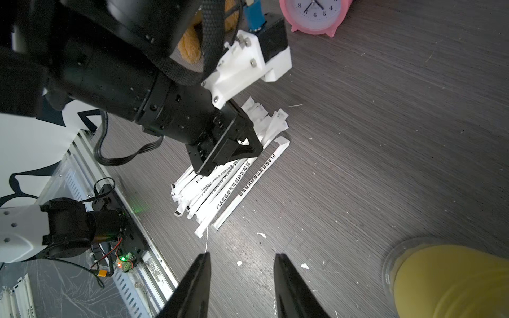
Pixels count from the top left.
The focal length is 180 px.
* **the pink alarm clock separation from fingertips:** 34.1 cm
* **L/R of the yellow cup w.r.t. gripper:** right
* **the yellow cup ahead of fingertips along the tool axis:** 2.8 cm
